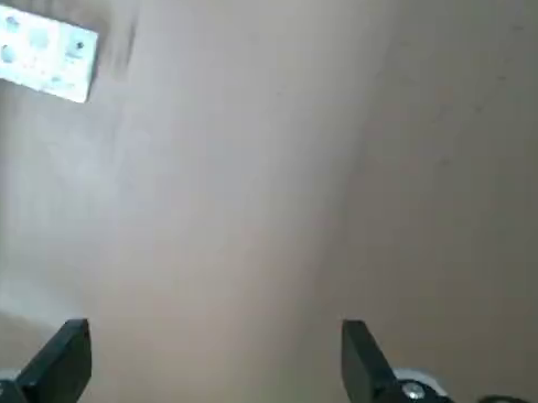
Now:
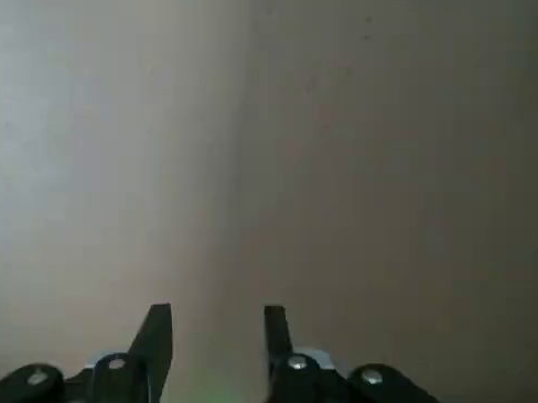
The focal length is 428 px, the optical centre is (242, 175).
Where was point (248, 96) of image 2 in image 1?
[369, 120]
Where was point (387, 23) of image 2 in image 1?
[523, 65]
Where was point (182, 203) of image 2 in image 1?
[287, 214]
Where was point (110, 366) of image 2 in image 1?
on the gripper
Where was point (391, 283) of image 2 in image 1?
[490, 335]
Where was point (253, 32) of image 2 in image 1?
[383, 60]
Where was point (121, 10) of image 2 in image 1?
[264, 28]
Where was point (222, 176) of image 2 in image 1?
[330, 194]
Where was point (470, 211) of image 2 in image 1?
out of view
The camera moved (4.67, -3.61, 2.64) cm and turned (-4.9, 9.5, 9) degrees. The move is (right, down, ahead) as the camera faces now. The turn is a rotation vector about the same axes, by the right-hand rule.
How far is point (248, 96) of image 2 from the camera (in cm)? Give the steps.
In image 1: (369, 120)
Lens distortion: small
Corrected for the turn = (369, 120) rotated by (4.9, -9.5, -9) degrees = (284, 71)
Parallax in x = 284 - 248 = 36 px
Pixels from centre = 284 - 242 = 42 px
Depth = (focal length · move right - pixels from centre · move ahead) / parallax = (428 · 4.67 - 42 · 2.64) / 36 = (1998.76 - 110.88) / 36 = 1887.88 / 36 = 52.4 cm
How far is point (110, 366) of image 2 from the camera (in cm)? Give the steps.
In image 1: it moves with the camera, so can't triangulate
Depth by eye ≈ 10.7 cm
